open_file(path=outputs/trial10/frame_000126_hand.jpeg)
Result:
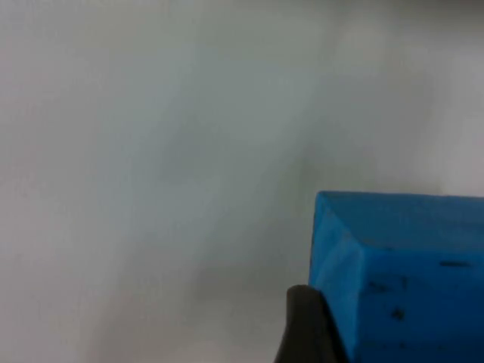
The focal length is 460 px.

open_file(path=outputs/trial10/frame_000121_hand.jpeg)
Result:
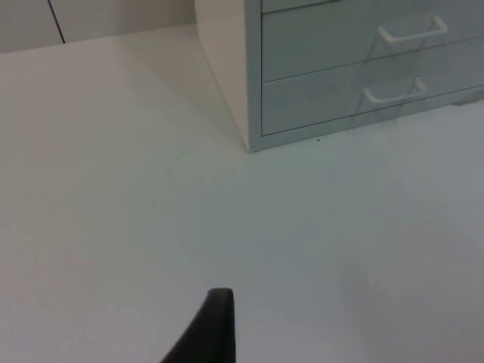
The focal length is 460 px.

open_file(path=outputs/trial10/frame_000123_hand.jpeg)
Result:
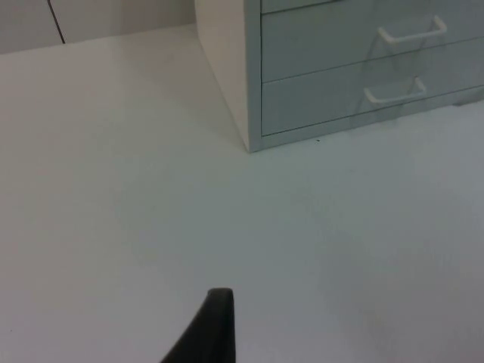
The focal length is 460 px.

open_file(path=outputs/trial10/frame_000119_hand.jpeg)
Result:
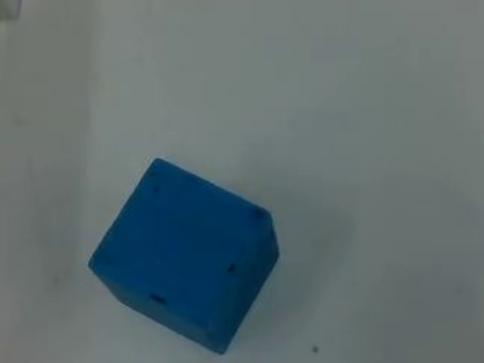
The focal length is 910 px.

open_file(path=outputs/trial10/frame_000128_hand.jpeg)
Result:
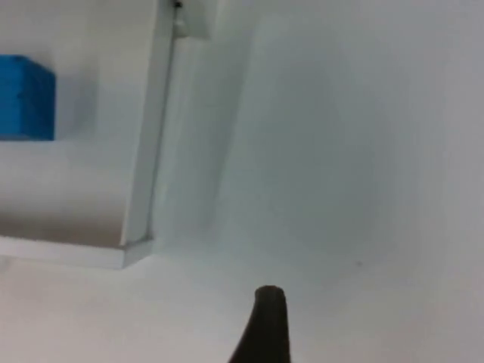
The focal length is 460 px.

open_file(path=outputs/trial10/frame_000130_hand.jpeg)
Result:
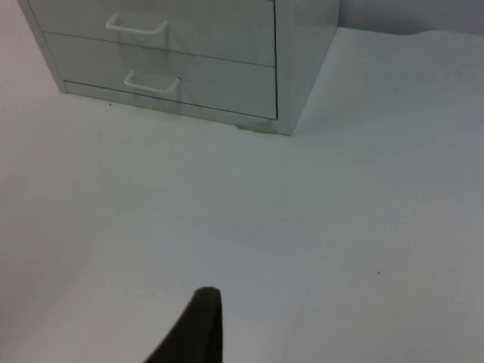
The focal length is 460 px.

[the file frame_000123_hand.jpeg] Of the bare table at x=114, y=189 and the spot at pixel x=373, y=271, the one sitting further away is the bare table at x=114, y=189.
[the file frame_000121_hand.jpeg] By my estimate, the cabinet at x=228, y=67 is 54 centimetres from the camera.
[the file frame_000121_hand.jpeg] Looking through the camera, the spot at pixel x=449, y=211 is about 49 centimetres away.
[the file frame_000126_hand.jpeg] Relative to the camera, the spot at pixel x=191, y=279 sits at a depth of 17 centimetres.
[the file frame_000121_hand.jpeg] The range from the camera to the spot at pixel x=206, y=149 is 56 centimetres.
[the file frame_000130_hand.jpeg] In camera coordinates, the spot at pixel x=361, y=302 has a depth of 42 centimetres.
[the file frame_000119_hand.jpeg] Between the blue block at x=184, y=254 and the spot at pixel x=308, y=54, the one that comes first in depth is the blue block at x=184, y=254.
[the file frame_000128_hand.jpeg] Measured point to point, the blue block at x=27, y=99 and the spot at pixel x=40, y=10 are 11 centimetres apart.
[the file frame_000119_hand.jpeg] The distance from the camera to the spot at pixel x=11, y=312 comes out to 38 centimetres.
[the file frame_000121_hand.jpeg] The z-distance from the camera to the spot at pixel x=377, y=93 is 54 centimetres.
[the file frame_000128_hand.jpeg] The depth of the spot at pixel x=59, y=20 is 37 centimetres.
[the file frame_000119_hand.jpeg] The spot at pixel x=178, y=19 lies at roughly 43 centimetres from the camera.
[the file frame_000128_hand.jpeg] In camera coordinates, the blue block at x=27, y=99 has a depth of 31 centimetres.
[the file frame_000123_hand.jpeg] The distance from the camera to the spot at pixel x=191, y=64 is 67 centimetres.
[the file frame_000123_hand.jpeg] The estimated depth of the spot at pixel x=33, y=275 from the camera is 45 centimetres.
